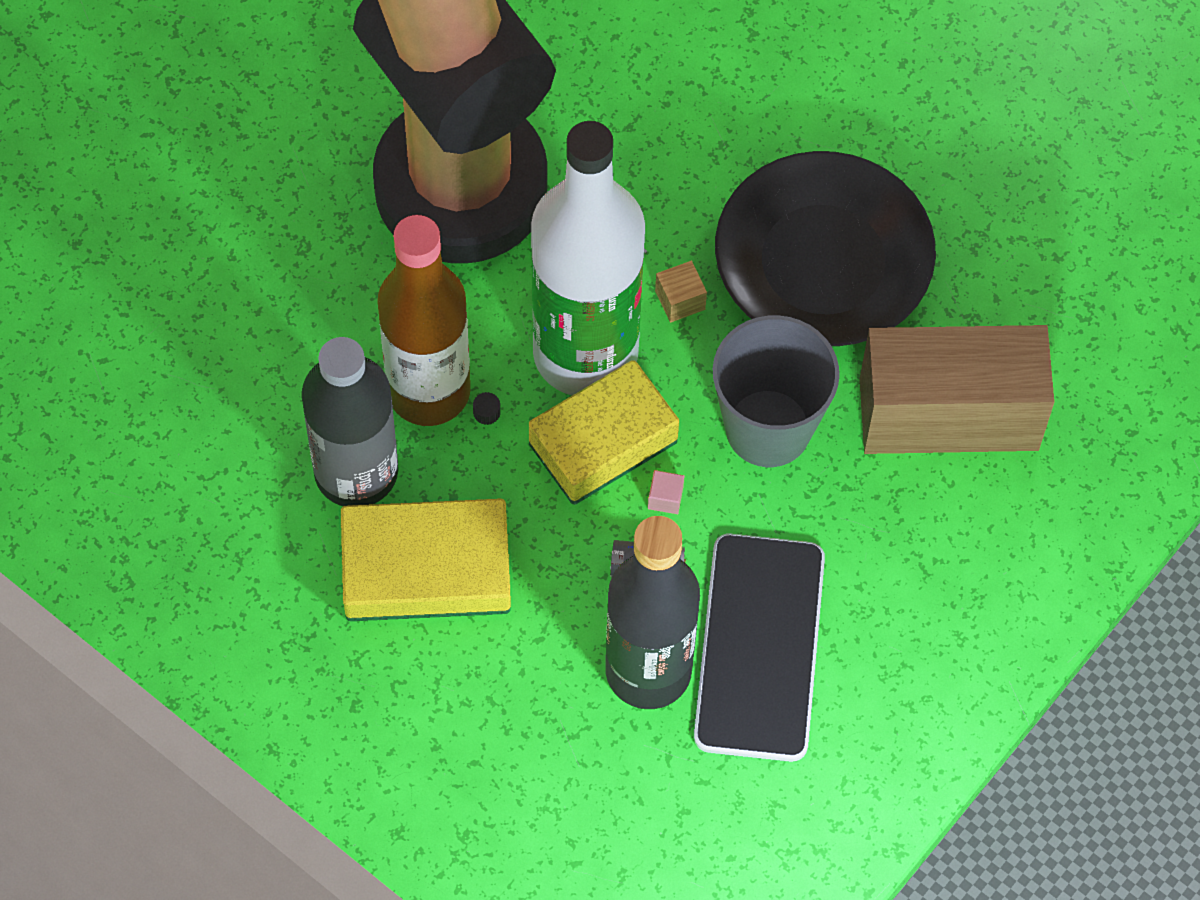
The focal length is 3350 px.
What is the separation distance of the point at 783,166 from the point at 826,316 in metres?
0.12

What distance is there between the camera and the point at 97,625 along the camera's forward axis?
2316 millimetres

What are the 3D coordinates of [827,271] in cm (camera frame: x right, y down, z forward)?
(16.5, -13.0, 243.3)

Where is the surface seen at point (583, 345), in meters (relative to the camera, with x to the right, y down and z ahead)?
(-0.011, -0.072, 2.317)

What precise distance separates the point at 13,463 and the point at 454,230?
1.163ft

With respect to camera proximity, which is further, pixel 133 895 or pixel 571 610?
pixel 571 610

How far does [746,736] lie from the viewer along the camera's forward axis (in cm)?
228.0

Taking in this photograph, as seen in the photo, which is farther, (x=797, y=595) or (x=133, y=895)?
(x=797, y=595)

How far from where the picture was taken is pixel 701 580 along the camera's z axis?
233.6 centimetres

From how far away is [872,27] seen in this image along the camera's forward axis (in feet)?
8.28

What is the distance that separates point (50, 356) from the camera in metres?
2.40

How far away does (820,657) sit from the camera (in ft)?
7.59

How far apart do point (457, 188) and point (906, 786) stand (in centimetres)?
52.9

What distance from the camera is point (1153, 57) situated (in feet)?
8.26

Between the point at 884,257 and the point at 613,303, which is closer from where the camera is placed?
the point at 613,303

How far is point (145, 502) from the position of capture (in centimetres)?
235.5

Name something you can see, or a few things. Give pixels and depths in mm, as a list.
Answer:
- plate [826, 245]: 2442 mm

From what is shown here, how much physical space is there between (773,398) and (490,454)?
20.6 cm
